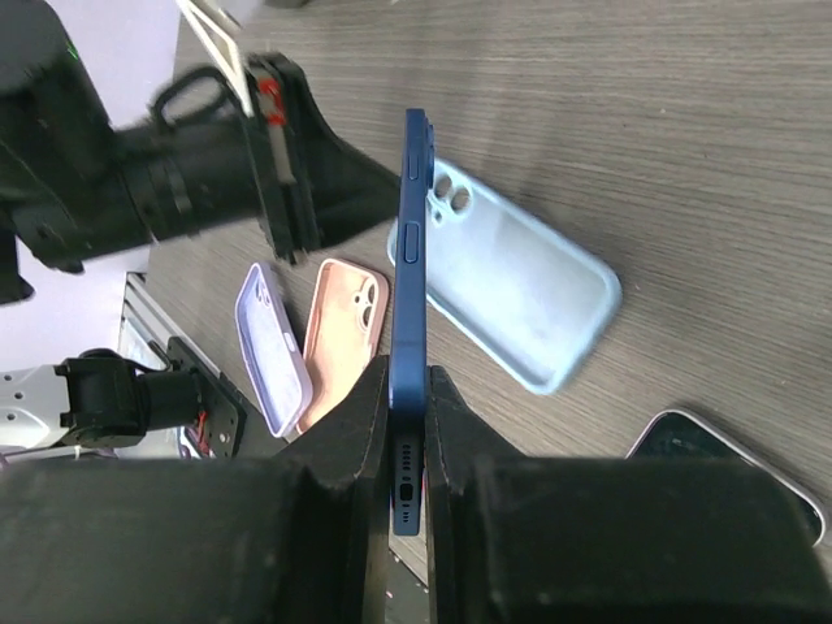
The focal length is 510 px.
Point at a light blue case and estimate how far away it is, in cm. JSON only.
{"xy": [533, 298], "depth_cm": 28.0}
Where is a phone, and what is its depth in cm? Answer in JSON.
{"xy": [408, 345], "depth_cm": 10.9}
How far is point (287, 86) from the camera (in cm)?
23.6
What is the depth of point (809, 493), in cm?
19.1
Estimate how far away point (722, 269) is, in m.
0.22
